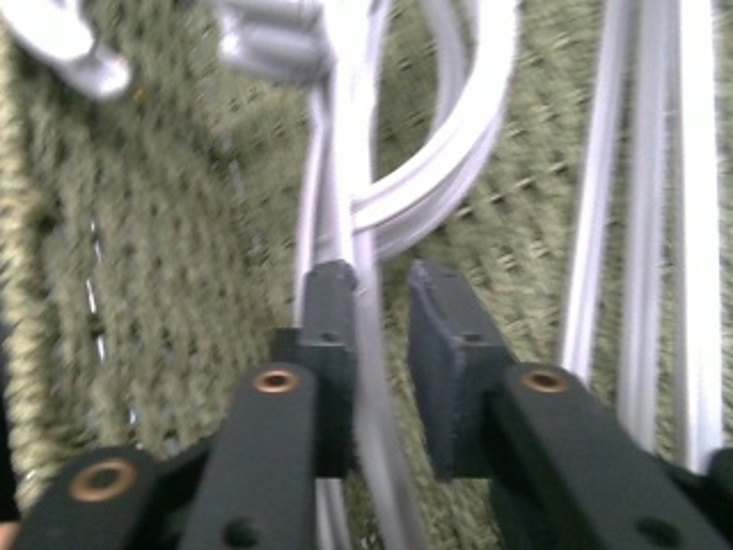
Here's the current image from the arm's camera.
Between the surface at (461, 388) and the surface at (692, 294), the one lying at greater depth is the surface at (692, 294).
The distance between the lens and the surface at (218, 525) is forty-seven millimetres.
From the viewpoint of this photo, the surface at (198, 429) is one hundred twenty-three millimetres away.
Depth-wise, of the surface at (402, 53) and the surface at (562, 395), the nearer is the surface at (562, 395).
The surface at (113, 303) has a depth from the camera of one hundred thirteen millimetres.
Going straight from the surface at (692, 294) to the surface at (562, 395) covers one hundred nineteen millimetres.
